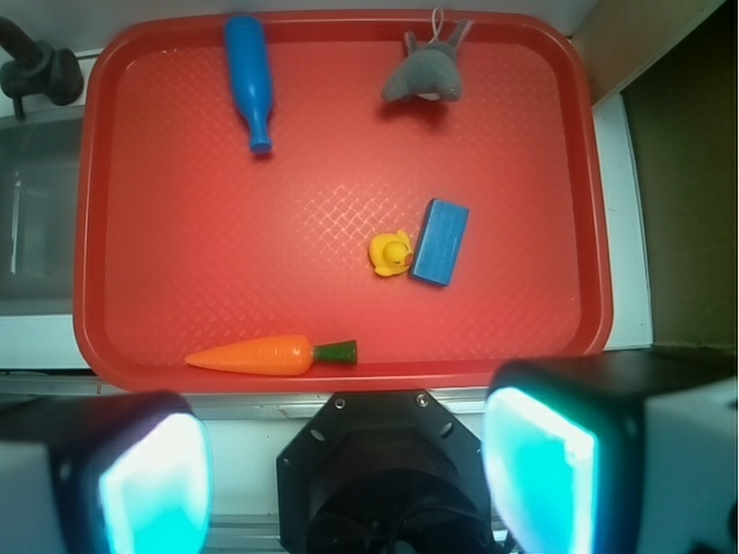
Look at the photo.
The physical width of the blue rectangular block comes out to 31 mm.
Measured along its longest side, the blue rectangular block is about 63 mm.
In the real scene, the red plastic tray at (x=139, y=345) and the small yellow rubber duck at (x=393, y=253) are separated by 210 mm, point to point.
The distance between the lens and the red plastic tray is 293 mm.
